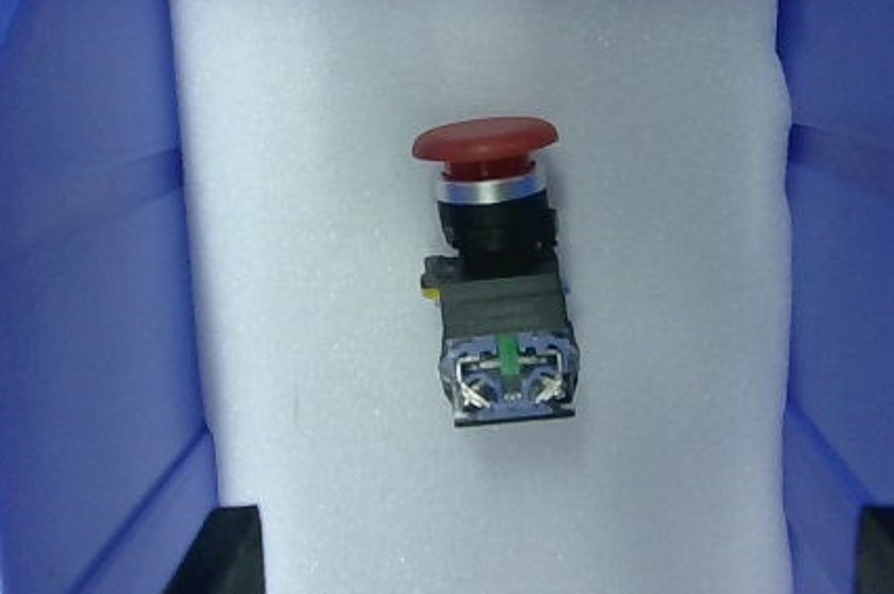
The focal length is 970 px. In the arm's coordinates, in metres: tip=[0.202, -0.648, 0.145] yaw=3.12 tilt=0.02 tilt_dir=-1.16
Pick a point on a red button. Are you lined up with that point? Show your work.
Red button: pixel (495, 279)
Going straight down, the gripper lands at: (547, 364)
Error right in the image ≈ -0.013 m
Error up in the image ≈ 0.023 m
Image right, in the arm's axes = (cos(yaw), sin(yaw)) = (cos(3.12), sin(3.12)) = (-1.000, 0.022)
Image up, in the arm's axes = (-sin(yaw), cos(yaw)) = (-0.022, -1.000)
Move = error right * image right + error up * image up = -0.013 * (-1.000, 0.022) + 0.023 * (-0.022, -1.000) = (0.012, -0.023) m
Goal = tip + move = (0.202, -0.648) + (0.012, -0.023) = (0.214, -0.671) m
Length of the move = sqrt(0.012^2 + (-0.023)^2) = 0.026 m
Lined up (within 0.02 m)? 0.026 >= 0.02, so no
